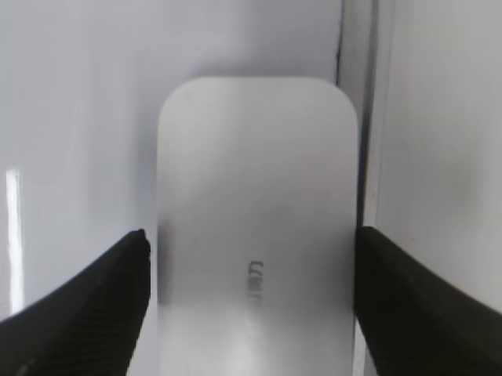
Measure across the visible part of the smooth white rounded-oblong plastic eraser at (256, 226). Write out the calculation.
Real size: about 5.9 cm
Edge pixels: (158, 226), (355, 226)
Apparent size = 355 - 158 = 197 px
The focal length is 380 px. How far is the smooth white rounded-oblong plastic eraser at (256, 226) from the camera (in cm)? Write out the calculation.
Depth = focal length * real size / apparent size = 380 * 5.9 / 197 = 11.4 cm
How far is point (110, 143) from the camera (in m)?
0.151
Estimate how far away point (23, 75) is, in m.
0.150
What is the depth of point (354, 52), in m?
0.144
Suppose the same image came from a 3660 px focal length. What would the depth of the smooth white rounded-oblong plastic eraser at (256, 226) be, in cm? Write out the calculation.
Depth = focal length * real size / apparent size = 3660 * 5.9 / 197 = 109.6 cm
